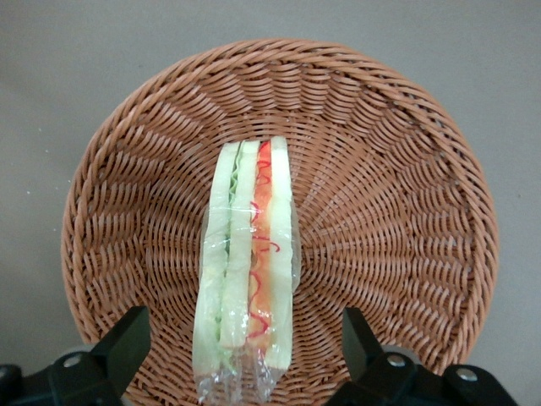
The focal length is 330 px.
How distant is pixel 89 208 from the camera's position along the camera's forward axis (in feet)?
0.734

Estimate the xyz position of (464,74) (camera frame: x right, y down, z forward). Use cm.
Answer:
(15.0, -10.3, 25.4)

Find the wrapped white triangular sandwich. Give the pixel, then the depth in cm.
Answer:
[247, 271], 16.9 cm

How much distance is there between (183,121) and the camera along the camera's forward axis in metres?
0.231

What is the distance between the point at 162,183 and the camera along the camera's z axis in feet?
0.841

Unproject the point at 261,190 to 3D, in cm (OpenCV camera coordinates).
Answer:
(-0.7, -1.0, 19.8)

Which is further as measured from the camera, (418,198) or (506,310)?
(506,310)

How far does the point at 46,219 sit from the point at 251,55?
218 millimetres

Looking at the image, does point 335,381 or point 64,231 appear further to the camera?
point 335,381

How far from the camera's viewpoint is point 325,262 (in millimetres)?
264

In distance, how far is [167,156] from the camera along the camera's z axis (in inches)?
9.76

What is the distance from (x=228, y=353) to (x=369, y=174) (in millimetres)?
167

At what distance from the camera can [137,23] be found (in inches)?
9.88

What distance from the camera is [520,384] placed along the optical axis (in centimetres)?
29.2

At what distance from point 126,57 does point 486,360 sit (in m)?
0.397

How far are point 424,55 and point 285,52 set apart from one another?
0.407 ft

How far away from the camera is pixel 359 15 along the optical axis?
249 millimetres

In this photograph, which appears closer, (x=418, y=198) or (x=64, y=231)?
(x=64, y=231)
